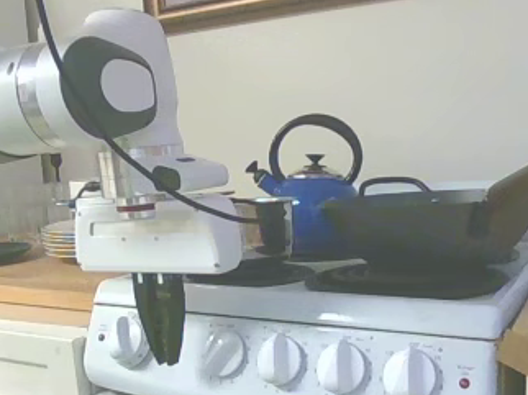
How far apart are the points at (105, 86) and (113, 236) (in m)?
0.188
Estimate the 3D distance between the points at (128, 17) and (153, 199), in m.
0.170
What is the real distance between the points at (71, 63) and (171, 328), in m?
0.280
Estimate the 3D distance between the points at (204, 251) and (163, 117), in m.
0.136
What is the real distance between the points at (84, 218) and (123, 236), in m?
0.058
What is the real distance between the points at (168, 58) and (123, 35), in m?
0.056
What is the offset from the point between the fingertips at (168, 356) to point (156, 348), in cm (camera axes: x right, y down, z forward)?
-1.0, -1.0, -0.9
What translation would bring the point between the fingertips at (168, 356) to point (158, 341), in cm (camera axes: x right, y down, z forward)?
-0.8, -1.7, -0.9
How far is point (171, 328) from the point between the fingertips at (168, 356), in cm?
3.6
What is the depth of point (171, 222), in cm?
62.9
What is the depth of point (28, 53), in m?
0.538
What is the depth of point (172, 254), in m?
0.631
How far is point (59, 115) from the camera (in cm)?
52.5
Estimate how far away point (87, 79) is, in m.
0.521
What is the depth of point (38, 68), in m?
0.524
